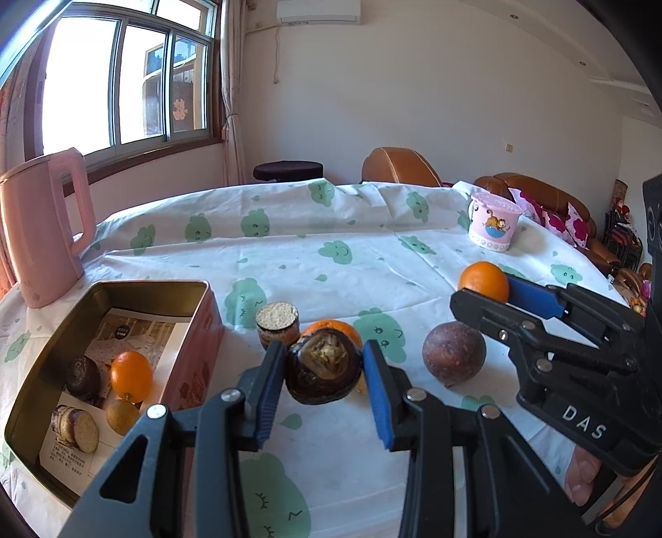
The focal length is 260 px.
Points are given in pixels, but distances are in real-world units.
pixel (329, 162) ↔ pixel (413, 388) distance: 253 cm.
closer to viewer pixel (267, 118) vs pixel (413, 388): Pixel (413, 388).
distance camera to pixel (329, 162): 229 cm.
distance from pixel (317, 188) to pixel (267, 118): 225 cm.
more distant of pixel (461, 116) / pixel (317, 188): Pixel (461, 116).
